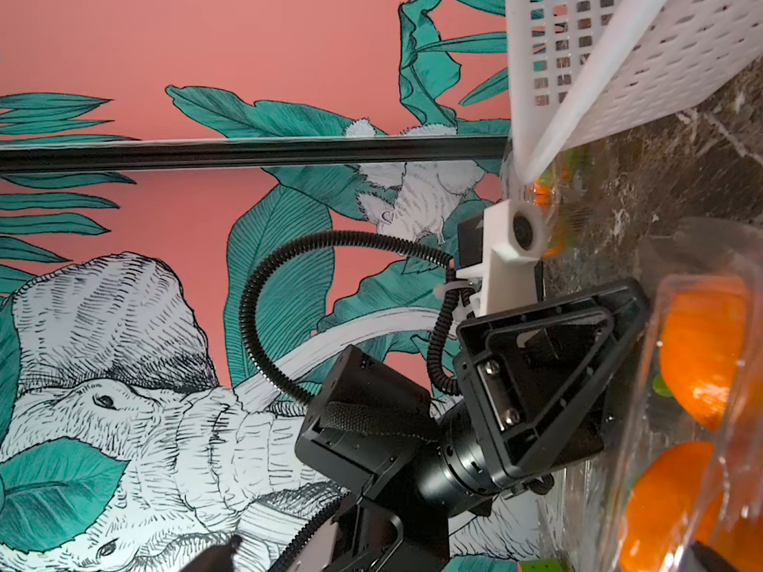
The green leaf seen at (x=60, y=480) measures 6.9 inches across.
